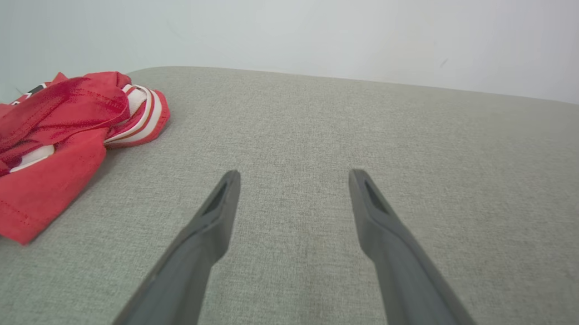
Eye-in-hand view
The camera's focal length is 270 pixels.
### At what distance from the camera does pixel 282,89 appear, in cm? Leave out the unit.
37.1

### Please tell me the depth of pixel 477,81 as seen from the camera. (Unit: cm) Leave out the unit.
59.2

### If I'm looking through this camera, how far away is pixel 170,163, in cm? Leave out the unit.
23.7

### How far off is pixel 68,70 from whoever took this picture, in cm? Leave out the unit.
67.0

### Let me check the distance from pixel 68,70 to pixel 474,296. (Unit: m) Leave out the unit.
0.904

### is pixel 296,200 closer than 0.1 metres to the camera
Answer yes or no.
no

